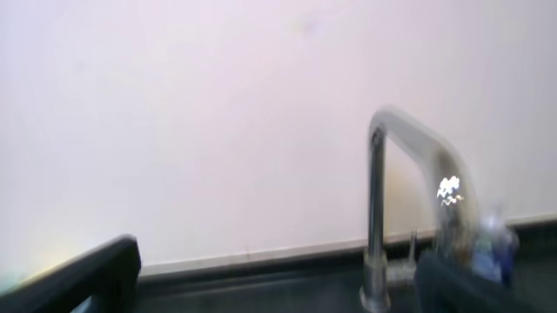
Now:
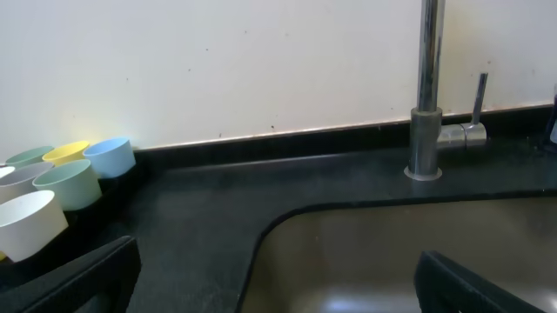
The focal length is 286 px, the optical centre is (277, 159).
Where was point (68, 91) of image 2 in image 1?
[45, 230]
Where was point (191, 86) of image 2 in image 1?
[173, 225]
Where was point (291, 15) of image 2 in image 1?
[264, 172]
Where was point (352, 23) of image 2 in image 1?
[313, 178]
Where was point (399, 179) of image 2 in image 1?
[359, 310]
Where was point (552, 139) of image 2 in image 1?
[464, 265]
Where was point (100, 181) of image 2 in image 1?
out of view
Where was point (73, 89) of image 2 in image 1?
[51, 228]
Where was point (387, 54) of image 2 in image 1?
[341, 199]
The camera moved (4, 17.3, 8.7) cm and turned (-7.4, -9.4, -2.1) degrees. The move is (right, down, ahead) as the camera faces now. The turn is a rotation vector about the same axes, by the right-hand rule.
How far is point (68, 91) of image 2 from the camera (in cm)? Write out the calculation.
In image 1: (45, 230)
Lens distortion: small
Corrected for the turn = (45, 230) rotated by (7.4, 9.4, 2.1) degrees = (116, 180)
Disparity in y = 180 − 91 = 89 px
Pixels from centre = 180 − 159 = 21 px
Depth = (focal length × move down − pixels from centre × move ahead) ÷ disparity = (286 × 17.3 − 21 × 8.7) ÷ 89 = (4947.8 − 182.7) ÷ 89 = 4765.1 ÷ 89 = 53.5 cm
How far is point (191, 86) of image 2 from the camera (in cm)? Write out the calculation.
In image 1: (173, 225)
Lens distortion: small
Corrected for the turn = (173, 225) rotated by (7.4, 9.4, 2.1) degrees = (224, 182)
Disparity in y = 182 − 86 = 96 px
Pixels from centre = 182 − 159 = 23 px
Depth = (focal length × move down − pixels from centre × move ahead) ÷ disparity = (286 × 17.3 − 23 × 8.7) ÷ 96 = (4947.8 − 200.1) ÷ 96 = 4747.7 ÷ 96 = 49.5 cm
